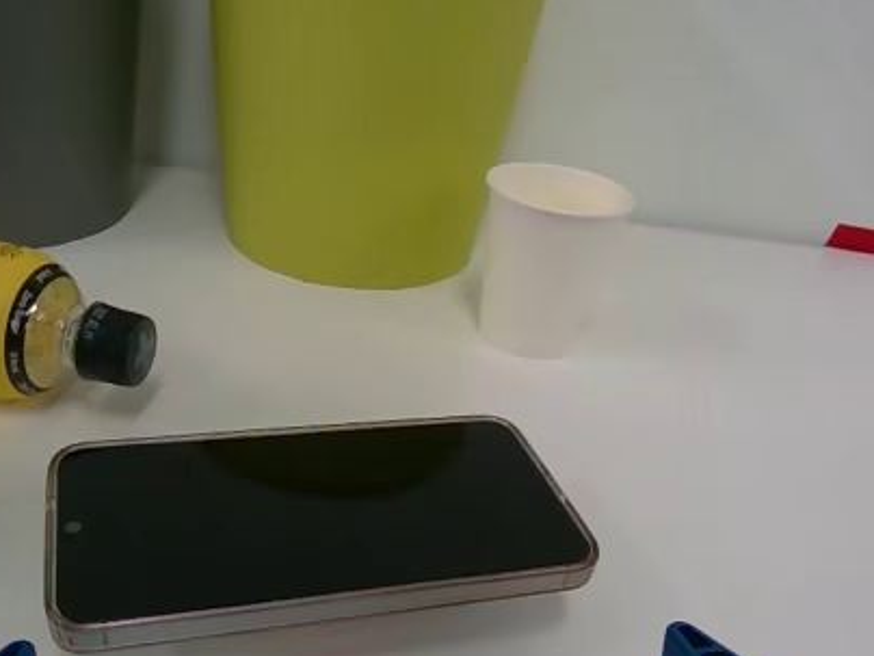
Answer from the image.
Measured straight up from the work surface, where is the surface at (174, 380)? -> 0.000m.
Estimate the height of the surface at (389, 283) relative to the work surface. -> 0.000m.
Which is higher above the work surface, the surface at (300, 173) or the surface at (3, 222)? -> The surface at (300, 173).
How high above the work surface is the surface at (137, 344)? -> 0.038m.
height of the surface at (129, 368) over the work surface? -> 0.030m.
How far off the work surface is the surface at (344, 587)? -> 0.040m.
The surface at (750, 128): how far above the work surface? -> 0.078m.
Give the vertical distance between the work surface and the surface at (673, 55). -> 0.119m.
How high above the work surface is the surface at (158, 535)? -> 0.040m.
